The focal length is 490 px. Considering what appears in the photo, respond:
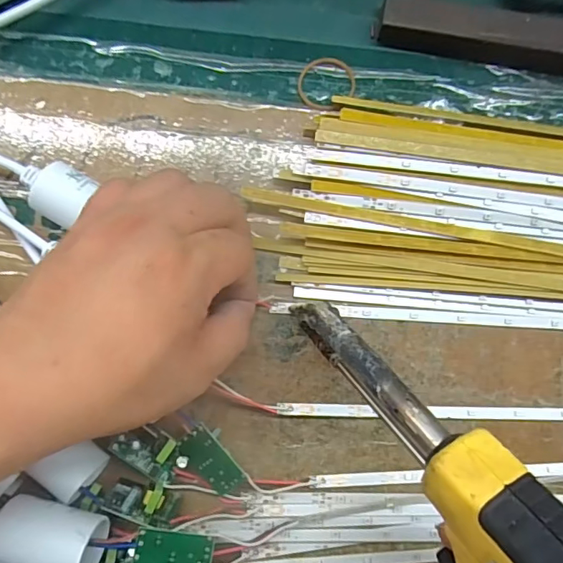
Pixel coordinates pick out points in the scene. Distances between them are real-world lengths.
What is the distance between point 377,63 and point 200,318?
0.598ft

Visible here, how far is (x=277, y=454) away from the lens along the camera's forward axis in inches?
10.15

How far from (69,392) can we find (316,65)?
214 mm

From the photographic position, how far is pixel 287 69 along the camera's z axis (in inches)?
10.85

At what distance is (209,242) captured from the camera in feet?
0.646

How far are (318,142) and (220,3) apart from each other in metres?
0.103

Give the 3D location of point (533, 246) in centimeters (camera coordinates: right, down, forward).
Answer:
(13.2, -1.9, 25.6)

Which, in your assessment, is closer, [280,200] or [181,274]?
[181,274]

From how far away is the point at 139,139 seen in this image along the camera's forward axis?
0.267 meters

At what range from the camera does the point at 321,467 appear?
0.259 meters

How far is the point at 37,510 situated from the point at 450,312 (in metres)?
0.220

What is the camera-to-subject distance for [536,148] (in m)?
0.256

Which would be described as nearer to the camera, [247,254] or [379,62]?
[247,254]

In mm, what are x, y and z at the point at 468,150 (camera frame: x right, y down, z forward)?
(96, -68, 253)

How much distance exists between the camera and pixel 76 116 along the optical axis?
26.7 cm

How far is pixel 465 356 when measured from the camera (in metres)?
0.264

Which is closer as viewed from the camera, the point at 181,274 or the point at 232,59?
the point at 181,274

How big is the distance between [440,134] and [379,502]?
0.193 m

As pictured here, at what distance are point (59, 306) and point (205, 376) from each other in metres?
0.064

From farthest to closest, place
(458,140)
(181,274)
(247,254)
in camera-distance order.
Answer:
(458,140)
(247,254)
(181,274)

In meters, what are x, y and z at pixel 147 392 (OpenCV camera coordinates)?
(-0.050, 0.041, 0.182)

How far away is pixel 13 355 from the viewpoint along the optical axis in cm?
17.0

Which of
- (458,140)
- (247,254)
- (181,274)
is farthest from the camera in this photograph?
(458,140)
